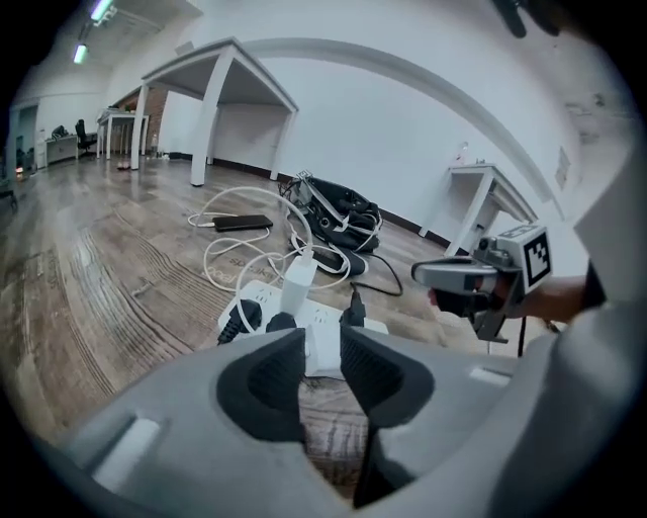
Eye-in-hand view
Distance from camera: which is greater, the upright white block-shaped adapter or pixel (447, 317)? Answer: Pixel (447, 317)
